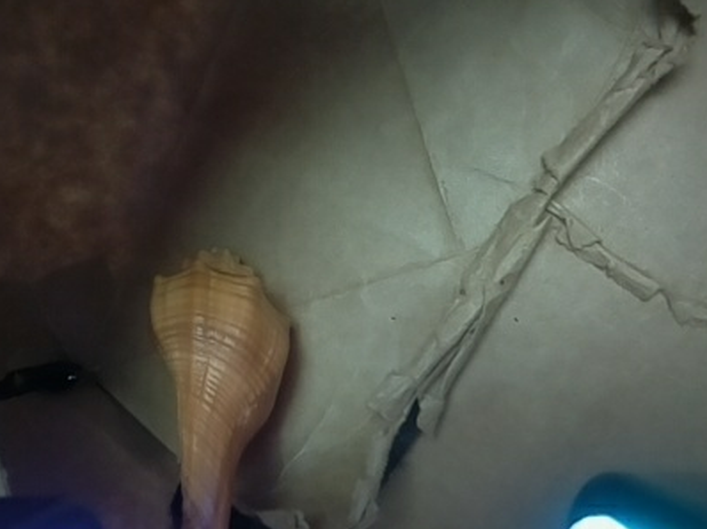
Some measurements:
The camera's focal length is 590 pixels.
Which is the closer of the two, the spot at (135, 460) or the shell seen at (217, 409)? the shell seen at (217, 409)
Please tell me the depth of the brown paper bag seen at (617, 213) as seen from the camera. 12.1 cm
The spot at (135, 460) from the shell seen at (217, 409), distance? 5.2 cm
Can you tell me which is farther away, the spot at (118, 341) or the spot at (590, 348)? the spot at (118, 341)
